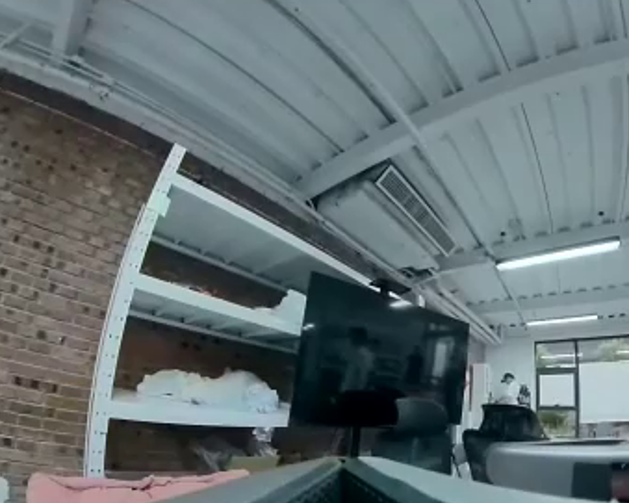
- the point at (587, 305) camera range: 10.9 feet
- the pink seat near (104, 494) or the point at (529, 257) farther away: The point at (529, 257)
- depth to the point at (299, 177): 8.4 feet
